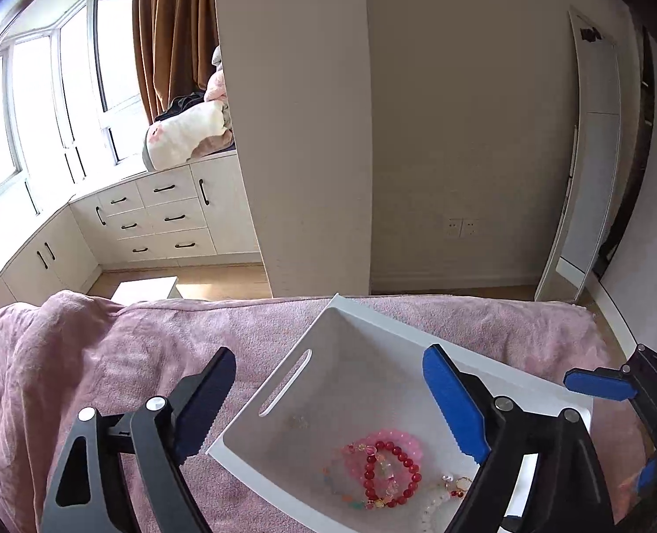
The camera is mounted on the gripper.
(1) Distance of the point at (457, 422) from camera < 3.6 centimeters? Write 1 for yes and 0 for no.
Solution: 0
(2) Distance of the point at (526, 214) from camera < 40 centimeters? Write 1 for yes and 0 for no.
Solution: 0
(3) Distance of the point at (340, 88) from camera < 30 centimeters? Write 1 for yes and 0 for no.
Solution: 0
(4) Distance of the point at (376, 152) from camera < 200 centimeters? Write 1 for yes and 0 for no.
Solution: 1
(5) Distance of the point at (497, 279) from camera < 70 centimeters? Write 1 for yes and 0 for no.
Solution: 0
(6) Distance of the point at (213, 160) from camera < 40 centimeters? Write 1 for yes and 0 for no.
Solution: 0
